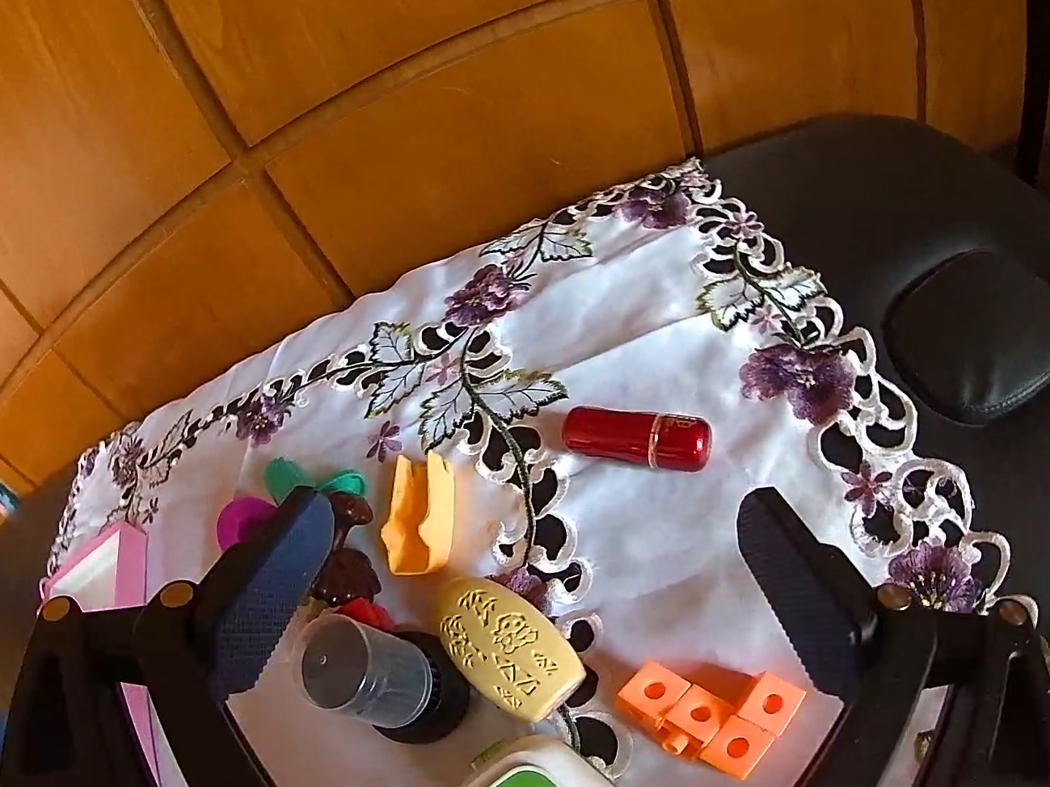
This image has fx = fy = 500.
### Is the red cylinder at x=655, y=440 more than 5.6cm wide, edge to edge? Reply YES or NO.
NO

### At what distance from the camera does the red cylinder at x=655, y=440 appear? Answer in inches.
Maybe 8.5in.

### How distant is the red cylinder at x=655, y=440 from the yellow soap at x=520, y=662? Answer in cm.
11.3cm

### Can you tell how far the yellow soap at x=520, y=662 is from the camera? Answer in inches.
The yellow soap at x=520, y=662 sits about 6.4in away.

